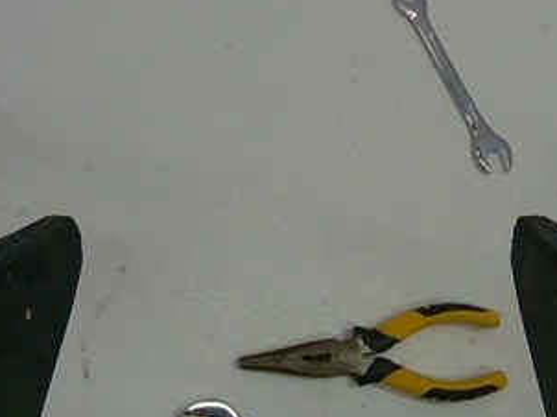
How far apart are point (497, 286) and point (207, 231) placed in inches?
7.56

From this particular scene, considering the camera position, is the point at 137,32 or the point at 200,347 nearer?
the point at 200,347

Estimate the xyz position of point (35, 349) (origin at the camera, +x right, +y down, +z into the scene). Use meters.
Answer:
(-0.043, 0.025, 0.133)

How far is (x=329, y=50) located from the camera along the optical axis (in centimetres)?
47.0

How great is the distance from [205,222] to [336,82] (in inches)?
5.09

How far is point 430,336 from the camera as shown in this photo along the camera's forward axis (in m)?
0.443

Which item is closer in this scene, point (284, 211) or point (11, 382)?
point (11, 382)

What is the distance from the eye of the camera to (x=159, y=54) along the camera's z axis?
433mm

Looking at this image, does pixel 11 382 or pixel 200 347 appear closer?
pixel 11 382

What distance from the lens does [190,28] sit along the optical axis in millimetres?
443

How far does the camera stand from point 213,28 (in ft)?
1.469

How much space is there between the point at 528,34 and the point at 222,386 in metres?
0.341

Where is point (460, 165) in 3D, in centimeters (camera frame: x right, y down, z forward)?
(12.2, -2.9, 47.9)

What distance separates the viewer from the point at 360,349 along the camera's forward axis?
41.7cm

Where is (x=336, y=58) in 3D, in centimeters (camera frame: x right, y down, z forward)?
(3.9, -10.0, 47.0)

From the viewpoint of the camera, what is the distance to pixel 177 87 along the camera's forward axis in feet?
1.415

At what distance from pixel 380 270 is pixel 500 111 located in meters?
0.154

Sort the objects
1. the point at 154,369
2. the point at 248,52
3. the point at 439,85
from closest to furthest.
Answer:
the point at 154,369 → the point at 248,52 → the point at 439,85

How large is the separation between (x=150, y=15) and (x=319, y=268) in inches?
7.26

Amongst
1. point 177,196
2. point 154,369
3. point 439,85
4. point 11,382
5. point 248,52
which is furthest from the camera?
point 439,85

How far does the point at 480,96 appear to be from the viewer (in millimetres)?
498

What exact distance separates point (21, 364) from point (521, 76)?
46.4cm

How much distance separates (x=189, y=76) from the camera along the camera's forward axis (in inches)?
17.14
